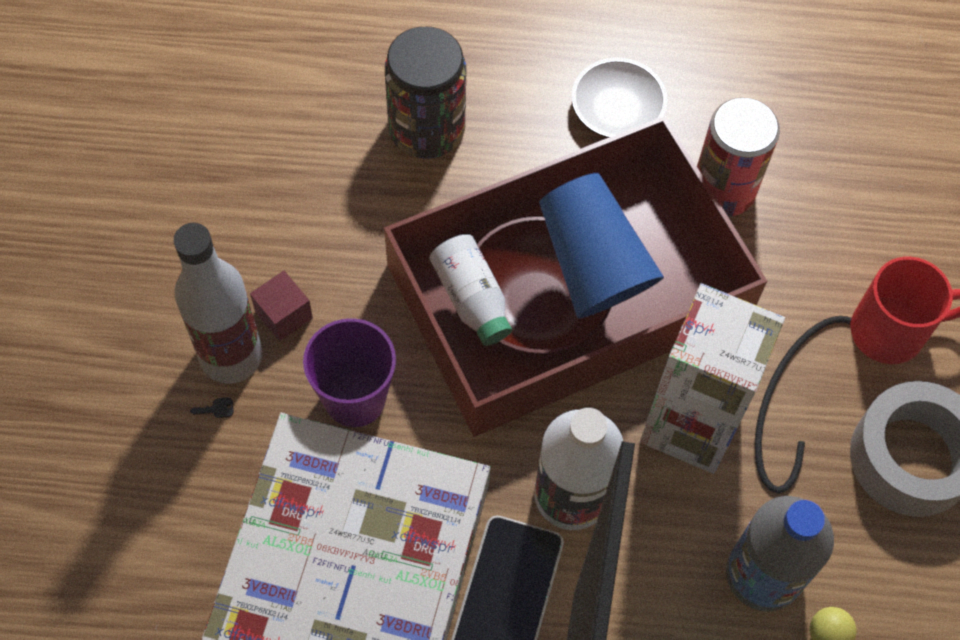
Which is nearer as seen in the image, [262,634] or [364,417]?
[262,634]

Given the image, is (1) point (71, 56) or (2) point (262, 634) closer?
(2) point (262, 634)

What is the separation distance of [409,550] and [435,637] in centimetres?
7.8

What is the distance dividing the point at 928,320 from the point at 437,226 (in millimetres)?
479

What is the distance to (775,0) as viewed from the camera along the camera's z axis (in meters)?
1.564

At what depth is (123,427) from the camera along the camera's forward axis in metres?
1.337

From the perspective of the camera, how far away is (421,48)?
4.508 feet

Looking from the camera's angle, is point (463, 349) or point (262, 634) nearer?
point (262, 634)

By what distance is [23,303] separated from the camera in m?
1.389

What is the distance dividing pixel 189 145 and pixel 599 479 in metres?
0.574

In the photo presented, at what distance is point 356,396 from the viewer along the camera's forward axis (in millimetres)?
1351

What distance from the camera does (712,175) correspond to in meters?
1.389

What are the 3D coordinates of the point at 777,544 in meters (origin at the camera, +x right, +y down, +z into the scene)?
(0.241, 0.182, 1.164)

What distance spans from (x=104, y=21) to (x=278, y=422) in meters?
0.528

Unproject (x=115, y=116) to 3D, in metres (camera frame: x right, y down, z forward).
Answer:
(-0.376, -0.210, 1.482)

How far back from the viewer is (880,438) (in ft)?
4.255

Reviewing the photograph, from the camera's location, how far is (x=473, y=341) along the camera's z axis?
137.9cm
